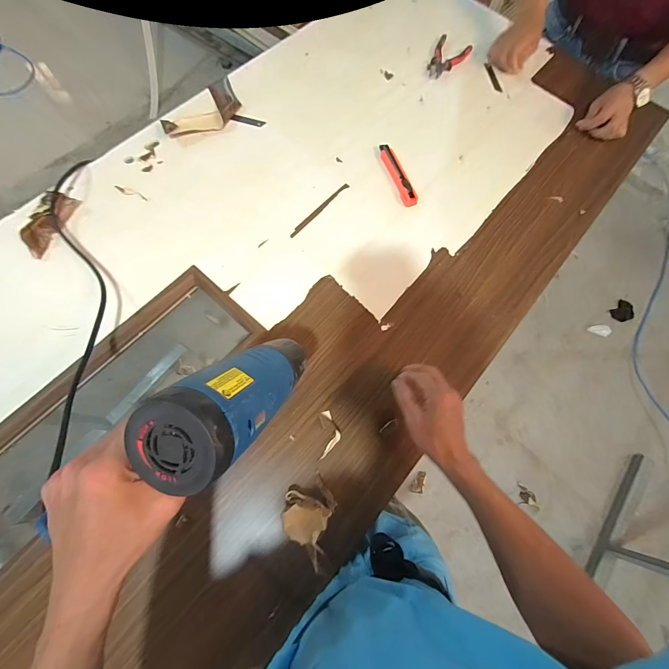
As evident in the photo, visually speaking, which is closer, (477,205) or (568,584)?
(568,584)

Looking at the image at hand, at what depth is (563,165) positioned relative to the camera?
737 mm

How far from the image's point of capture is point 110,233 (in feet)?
2.00

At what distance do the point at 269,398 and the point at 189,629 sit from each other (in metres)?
0.39

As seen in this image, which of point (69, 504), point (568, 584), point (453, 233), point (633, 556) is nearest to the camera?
point (69, 504)

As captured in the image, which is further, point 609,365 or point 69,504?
point 609,365

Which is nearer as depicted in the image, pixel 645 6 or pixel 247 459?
pixel 247 459

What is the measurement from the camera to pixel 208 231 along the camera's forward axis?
622mm

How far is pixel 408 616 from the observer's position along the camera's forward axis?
300 millimetres

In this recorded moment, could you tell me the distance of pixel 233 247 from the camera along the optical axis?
610mm

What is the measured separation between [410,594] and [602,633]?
6.47 inches

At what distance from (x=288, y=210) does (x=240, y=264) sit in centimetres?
14.6

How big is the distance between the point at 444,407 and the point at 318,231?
40.2 cm

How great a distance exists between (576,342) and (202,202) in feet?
5.68

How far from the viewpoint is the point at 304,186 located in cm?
66.4

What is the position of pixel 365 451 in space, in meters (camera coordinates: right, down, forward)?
(0.049, 0.181, 0.503)

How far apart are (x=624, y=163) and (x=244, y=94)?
0.88 metres

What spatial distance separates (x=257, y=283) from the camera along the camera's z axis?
590 mm

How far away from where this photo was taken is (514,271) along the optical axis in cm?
63.4

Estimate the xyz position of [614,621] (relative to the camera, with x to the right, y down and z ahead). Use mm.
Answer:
(247, 253, 287)

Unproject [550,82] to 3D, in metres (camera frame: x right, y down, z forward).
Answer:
(0.544, -0.638, 0.821)

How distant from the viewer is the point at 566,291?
5.376 feet

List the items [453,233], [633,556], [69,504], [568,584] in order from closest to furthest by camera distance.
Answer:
1. [69,504]
2. [568,584]
3. [453,233]
4. [633,556]
